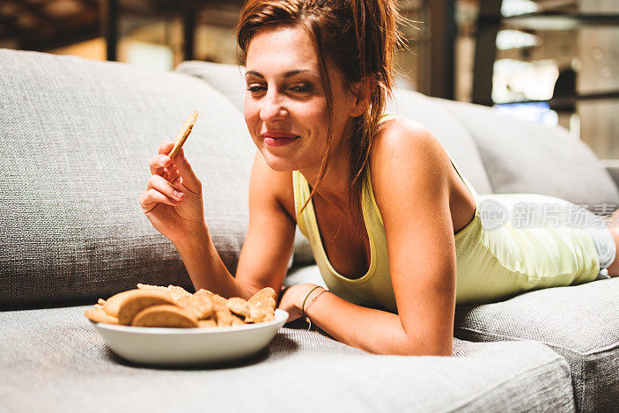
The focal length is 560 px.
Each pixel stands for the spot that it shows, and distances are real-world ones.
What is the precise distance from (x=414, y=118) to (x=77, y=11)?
27.2ft

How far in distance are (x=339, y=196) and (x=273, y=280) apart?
0.25 metres

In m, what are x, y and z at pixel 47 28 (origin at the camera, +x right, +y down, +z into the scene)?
(-4.19, -2.85, 9.15)

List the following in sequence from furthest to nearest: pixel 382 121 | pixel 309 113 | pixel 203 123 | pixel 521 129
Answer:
pixel 521 129 > pixel 203 123 > pixel 382 121 > pixel 309 113

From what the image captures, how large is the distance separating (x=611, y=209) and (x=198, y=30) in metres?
6.20

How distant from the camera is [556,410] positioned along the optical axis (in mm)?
709

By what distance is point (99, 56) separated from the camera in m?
7.72

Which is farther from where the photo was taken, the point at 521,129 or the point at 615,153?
the point at 615,153

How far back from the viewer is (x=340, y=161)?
3.03ft

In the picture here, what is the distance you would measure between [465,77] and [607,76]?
22.7 feet

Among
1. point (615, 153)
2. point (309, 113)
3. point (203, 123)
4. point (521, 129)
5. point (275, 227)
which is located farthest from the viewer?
point (615, 153)

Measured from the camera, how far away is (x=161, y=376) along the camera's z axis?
1.99 ft

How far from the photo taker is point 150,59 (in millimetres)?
7257

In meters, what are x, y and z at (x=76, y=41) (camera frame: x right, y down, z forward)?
(-3.45, -2.44, 8.44)

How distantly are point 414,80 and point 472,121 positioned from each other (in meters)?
3.20

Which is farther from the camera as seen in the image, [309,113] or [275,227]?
[275,227]

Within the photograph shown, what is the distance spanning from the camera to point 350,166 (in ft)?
3.00

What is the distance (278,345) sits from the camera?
782 millimetres

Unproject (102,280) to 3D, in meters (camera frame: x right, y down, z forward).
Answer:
(-0.37, 0.13, 1.02)

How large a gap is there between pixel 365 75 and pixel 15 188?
620 millimetres

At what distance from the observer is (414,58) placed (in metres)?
5.96

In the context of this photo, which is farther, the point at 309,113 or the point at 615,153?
the point at 615,153

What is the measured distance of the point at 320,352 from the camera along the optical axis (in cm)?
77
